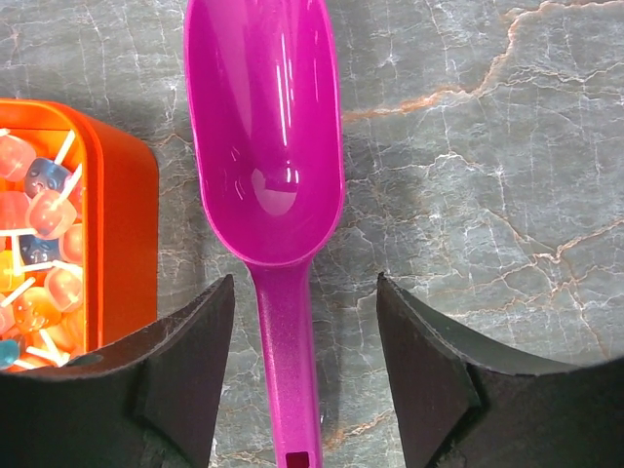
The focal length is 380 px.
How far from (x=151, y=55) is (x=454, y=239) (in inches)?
7.10

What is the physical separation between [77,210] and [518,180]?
0.720 feet

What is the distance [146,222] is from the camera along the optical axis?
18.0cm

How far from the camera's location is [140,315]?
0.577 feet

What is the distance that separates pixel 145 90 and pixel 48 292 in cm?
11.2

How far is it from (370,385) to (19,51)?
248 millimetres

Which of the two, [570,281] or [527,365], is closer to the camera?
[527,365]

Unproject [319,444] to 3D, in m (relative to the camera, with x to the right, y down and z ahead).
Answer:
(0.004, 0.100, 0.181)

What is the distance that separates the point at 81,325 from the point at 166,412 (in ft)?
0.449

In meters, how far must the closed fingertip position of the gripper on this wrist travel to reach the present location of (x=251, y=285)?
0.056

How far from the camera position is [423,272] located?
196mm

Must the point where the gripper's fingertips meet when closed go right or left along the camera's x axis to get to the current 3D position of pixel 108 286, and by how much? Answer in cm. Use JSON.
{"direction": "left", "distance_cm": 7.6}

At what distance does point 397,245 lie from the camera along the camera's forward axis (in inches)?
7.71

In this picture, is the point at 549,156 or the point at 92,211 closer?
the point at 92,211

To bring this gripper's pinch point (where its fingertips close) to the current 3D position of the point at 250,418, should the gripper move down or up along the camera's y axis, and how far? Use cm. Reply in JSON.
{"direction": "down", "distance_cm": 7.6}

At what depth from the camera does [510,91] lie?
0.630ft

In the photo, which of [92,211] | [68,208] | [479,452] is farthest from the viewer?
[68,208]

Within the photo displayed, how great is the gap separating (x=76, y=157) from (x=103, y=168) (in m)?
0.058

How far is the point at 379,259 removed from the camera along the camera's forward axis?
0.196 metres

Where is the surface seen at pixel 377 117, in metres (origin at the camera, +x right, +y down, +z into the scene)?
(0.034, -0.059, 0.193)

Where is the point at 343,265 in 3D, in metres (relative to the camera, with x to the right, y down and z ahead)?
(0.017, 0.016, 0.196)

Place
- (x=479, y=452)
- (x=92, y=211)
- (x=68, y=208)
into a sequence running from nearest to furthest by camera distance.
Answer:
(x=479, y=452) < (x=92, y=211) < (x=68, y=208)

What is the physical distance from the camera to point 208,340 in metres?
0.110

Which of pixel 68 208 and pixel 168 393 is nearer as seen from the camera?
pixel 168 393

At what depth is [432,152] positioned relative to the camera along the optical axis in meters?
0.193

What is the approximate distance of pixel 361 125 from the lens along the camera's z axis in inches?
7.59

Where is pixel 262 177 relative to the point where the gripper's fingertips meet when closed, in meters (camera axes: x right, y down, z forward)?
(-0.017, -0.044, 0.004)
